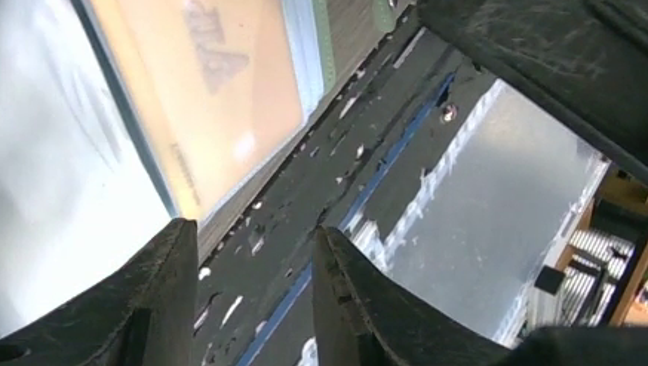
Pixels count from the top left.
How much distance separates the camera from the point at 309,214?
26.5cm
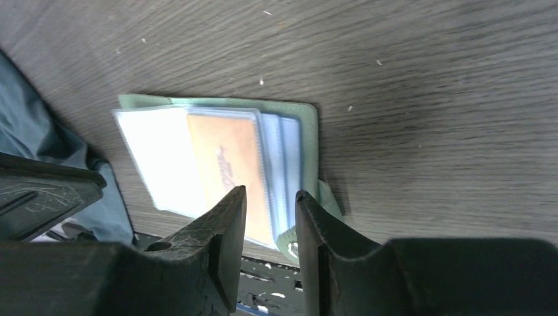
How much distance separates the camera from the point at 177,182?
21.4cm
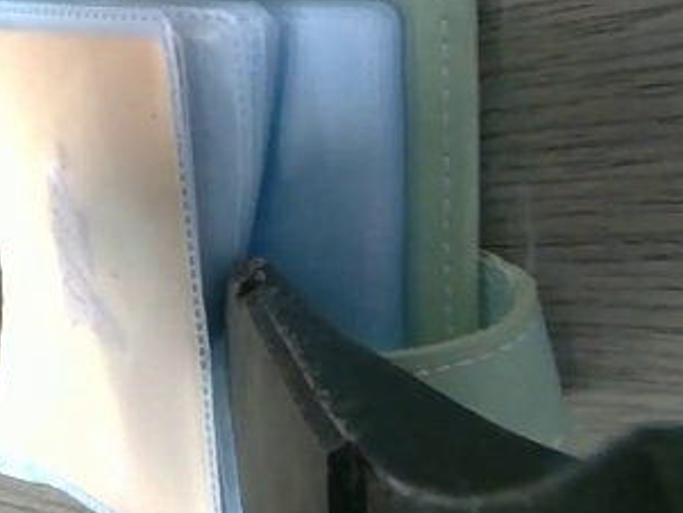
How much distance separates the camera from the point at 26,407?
18.4cm
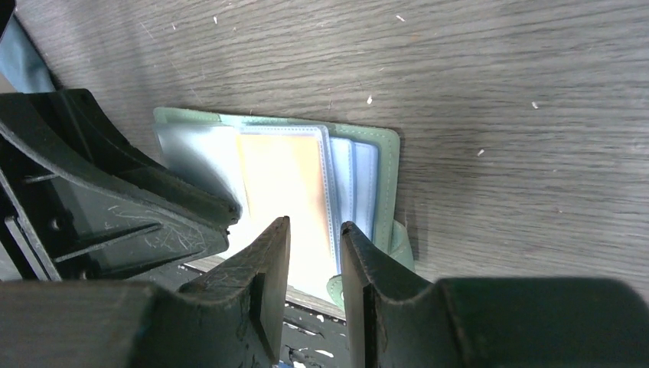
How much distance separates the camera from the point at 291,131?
15.6cm
